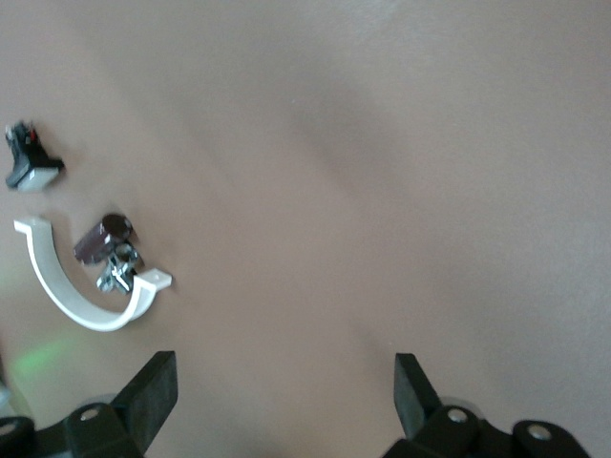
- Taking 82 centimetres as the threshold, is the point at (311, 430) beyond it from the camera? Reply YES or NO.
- NO
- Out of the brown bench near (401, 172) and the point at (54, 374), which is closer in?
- the brown bench near (401, 172)
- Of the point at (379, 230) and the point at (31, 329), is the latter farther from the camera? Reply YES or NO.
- YES
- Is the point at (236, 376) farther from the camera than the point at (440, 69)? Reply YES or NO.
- YES
